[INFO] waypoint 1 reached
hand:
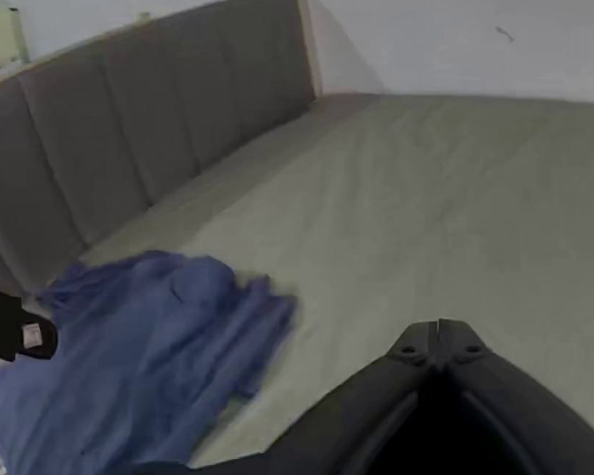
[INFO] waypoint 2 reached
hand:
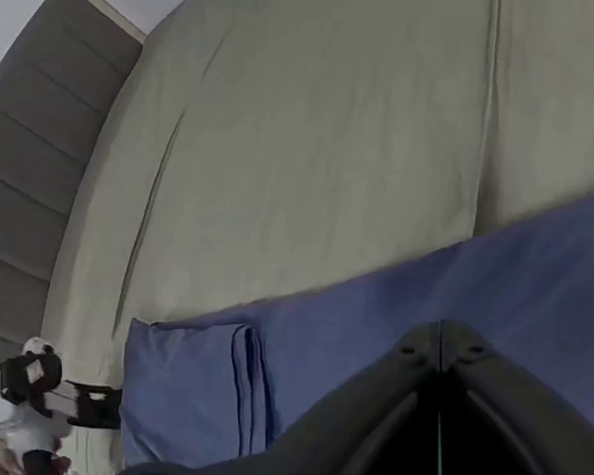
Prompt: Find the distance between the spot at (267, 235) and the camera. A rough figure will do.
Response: Along the camera's viewing axis, the spot at (267, 235) is 37 centimeters out.

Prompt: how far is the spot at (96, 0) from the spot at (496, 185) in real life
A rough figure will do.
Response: The distance from the spot at (496, 185) to the spot at (96, 0) is 138 centimeters.

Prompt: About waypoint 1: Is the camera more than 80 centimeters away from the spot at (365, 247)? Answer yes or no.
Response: no

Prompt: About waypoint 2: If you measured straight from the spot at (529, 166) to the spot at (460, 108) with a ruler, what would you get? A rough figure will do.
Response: The segment joining the spot at (529, 166) and the spot at (460, 108) has a length of 8 centimeters.

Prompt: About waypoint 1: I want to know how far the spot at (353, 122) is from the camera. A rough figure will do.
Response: The spot at (353, 122) appears at a camera distance of 97 centimeters.

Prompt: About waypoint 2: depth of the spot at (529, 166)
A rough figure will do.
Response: Measured from the camera, the spot at (529, 166) is 21 centimeters away.

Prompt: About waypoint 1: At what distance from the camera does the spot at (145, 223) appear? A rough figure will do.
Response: From where the picture was taken, the spot at (145, 223) is about 81 centimeters away.

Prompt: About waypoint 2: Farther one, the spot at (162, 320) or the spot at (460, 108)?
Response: Looking at the spot at (162, 320) and the spot at (460, 108), the one further back is the spot at (162, 320).

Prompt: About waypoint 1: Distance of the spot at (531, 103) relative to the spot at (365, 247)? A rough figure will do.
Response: The straight-line distance between the spot at (365, 247) and the spot at (531, 103) is 61 centimeters.

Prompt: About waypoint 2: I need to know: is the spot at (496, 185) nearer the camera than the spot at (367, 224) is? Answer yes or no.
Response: yes

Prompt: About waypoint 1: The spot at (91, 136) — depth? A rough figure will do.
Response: The spot at (91, 136) lies at roughly 74 centimeters from the camera.

